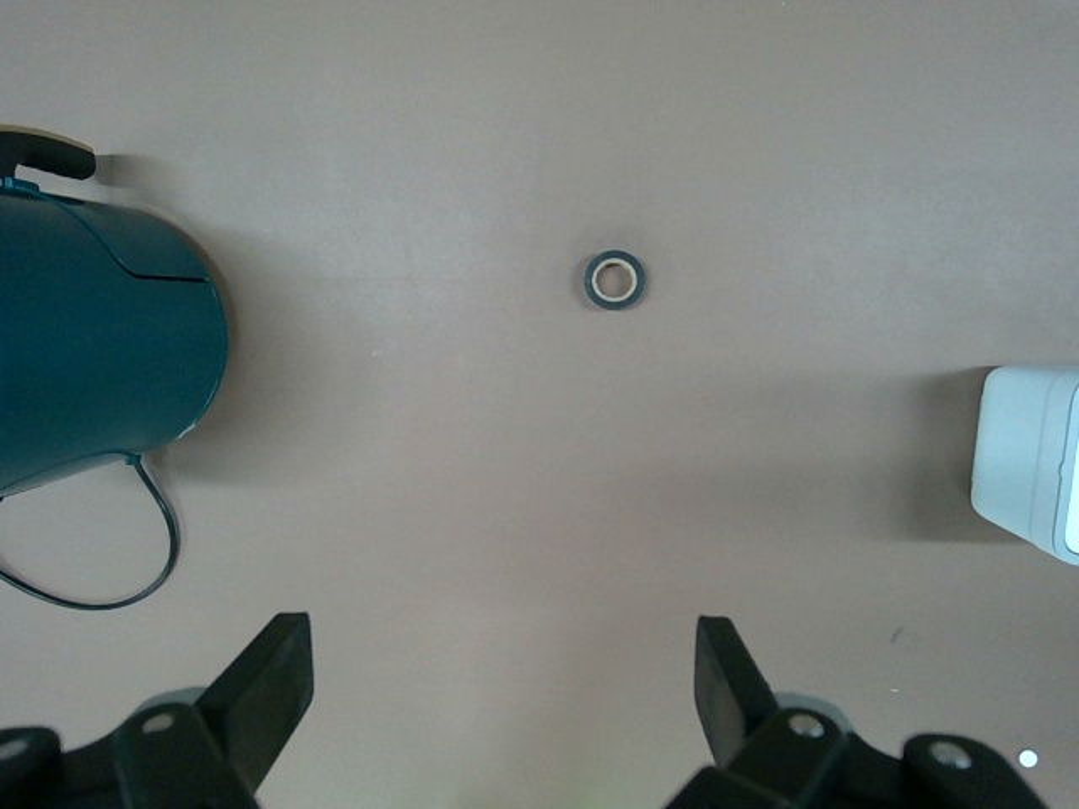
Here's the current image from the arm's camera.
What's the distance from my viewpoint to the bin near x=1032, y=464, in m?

0.508 m

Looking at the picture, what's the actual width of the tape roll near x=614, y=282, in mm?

55 mm

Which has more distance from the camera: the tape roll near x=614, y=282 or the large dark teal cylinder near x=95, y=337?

The tape roll

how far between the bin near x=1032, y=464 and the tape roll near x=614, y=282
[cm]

36.6 cm

